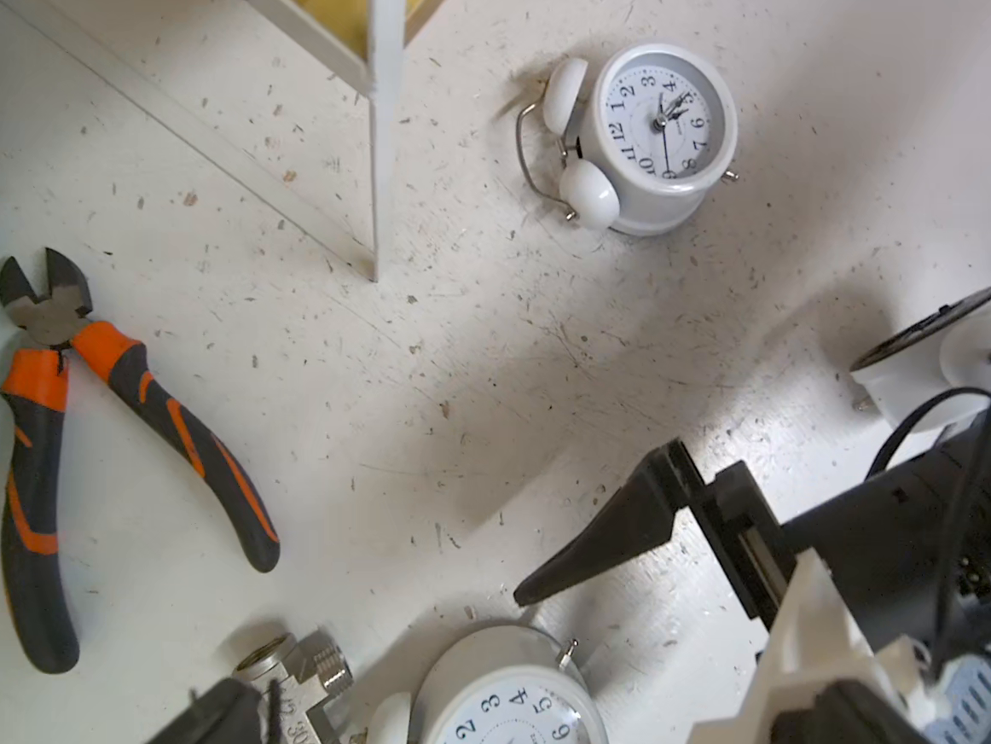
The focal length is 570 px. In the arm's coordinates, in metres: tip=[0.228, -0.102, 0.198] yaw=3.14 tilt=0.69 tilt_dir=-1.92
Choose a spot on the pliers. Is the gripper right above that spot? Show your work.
Pliers: at (179, 427)
Going straight down, the gripper lands at: (436, 569)
Gap right in the image ≈ -0.108 m
Gap up in the image ≈ 0.060 m
Image right, in the arm's axes = (cos(yaw), sin(yaw)) = (cos(3.14), sin(3.14)) = (-1.000, 0.002)
Image up, in the arm's axes = (-sin(yaw), cos(yaw)) = (-0.002, -1.000)
Move = gap right · image right + gap up · image up = -0.108 · (-1.000, 0.002) + 0.060 · (-0.002, -1.000) = (0.108, -0.060) m
Goal = tip + move = (0.228, -0.102) + (0.108, -0.060) = (0.336, -0.162) m
Length of the move = √(0.108² + (-0.060)²) = 0.124 m
Lined up (within 0.02 m)? 0.124 ≥ 0.02, so no
